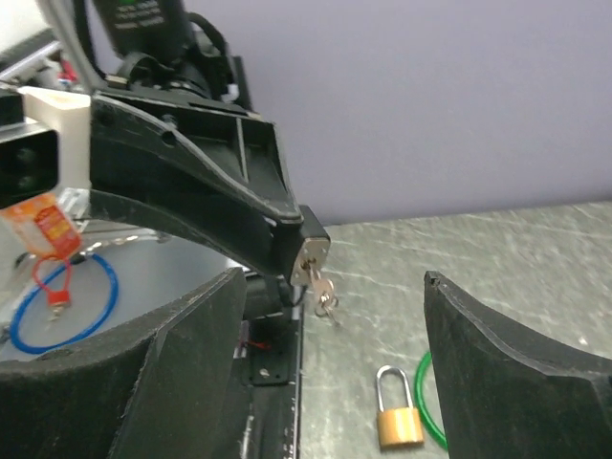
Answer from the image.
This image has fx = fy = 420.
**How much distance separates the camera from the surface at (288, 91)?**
About 73 centimetres from the camera.

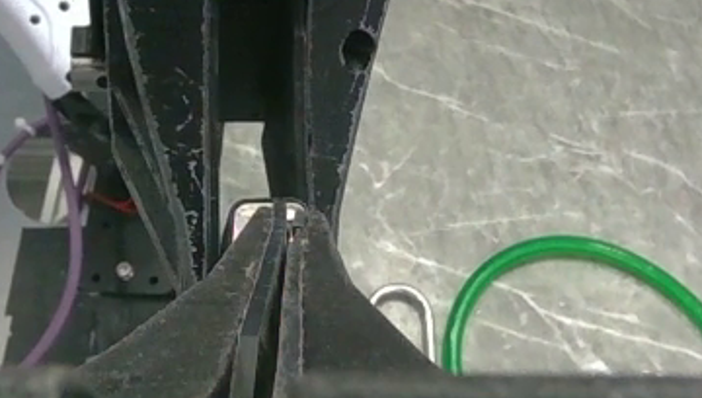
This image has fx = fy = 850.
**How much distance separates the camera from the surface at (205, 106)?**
About 18 centimetres from the camera.

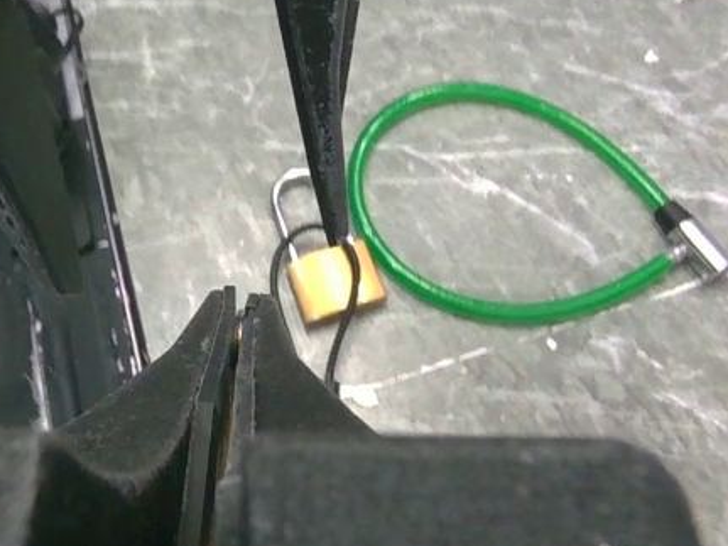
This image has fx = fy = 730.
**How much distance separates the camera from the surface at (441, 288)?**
About 50 centimetres from the camera.

